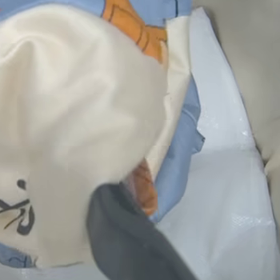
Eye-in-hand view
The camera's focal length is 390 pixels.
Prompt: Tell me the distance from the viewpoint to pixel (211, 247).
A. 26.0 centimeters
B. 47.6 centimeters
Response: A. 26.0 centimeters

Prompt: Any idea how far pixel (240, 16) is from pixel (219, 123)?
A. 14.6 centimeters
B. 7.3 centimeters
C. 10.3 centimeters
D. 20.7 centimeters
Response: B. 7.3 centimeters

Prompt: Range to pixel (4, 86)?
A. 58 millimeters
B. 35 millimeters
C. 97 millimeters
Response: C. 97 millimeters

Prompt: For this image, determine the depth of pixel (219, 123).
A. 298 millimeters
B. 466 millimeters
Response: A. 298 millimeters

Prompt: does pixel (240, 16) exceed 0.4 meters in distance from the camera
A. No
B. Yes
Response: A. No

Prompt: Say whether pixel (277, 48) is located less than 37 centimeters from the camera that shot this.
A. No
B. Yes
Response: B. Yes

